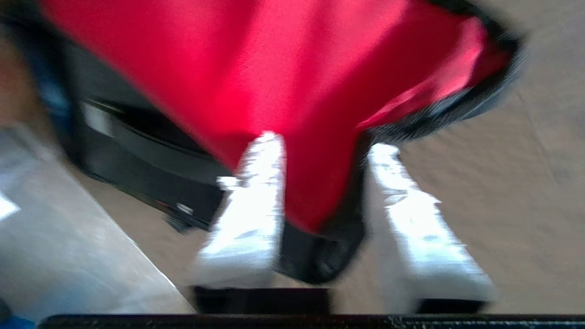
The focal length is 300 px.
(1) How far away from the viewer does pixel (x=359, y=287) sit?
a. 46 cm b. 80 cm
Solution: a
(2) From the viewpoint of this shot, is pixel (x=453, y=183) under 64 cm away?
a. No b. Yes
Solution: b
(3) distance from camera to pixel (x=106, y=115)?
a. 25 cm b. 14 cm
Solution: a
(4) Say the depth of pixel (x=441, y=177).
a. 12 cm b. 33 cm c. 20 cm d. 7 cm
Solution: b
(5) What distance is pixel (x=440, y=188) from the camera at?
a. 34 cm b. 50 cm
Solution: a
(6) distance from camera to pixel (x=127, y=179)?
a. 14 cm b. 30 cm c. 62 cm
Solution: b
